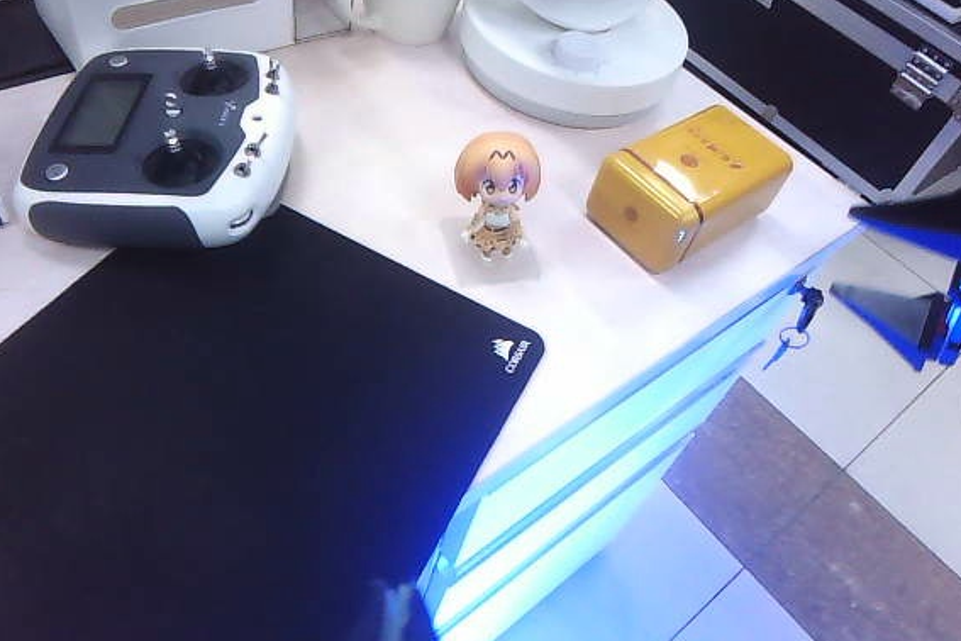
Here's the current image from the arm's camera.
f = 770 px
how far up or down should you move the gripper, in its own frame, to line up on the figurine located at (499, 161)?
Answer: In the gripper's own frame, the vertical correction needed to align with the figurine located at (499, 161) is 8.2 cm down.
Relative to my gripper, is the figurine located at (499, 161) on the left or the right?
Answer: The side of the gripper that the figurine located at (499, 161) is on is the right.
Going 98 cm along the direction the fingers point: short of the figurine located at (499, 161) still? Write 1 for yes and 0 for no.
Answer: 0
